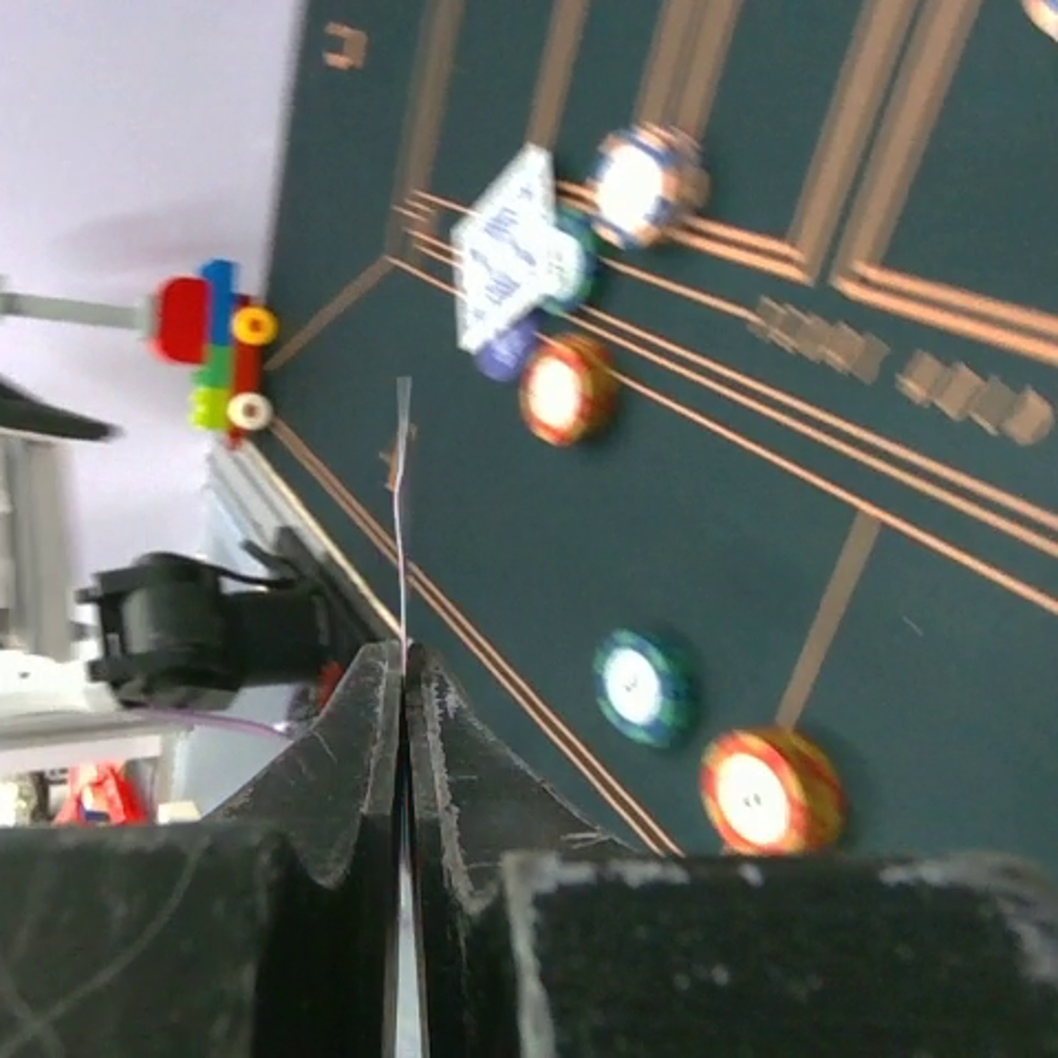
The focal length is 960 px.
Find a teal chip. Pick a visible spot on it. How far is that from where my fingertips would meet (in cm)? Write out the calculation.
Where the fingertips would meet: pixel (402, 712), depth ~ 14.8 cm
Teal chip: pixel (640, 673), depth ~ 35.4 cm
Forward = object depth - fingertip depth = 35.4 - 14.8 = 20.6 cm
Right of the fingertips ~ 8.5 cm
Down from the fingertips ~ 2.2 cm
Total distance = sqrt(forward**2 + right**2 + down**2) = sqrt(20.6**2 + 8.5**2 + 2.2**2) = 22.4 cm
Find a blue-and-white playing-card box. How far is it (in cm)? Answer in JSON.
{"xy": [503, 232], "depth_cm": 43.7}
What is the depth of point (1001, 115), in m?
0.244
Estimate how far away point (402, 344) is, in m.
0.542
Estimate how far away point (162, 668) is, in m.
0.544
